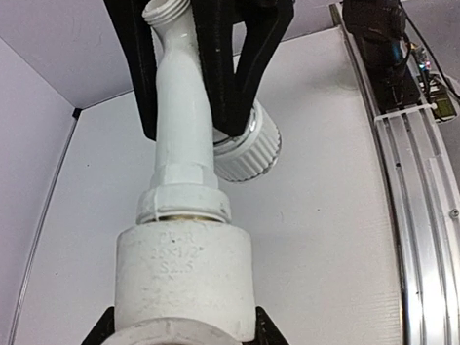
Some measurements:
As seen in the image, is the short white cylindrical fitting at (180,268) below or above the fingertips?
above
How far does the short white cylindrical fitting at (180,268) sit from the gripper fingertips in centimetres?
~3.6 centimetres
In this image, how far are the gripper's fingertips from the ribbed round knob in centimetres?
~6.7 centimetres
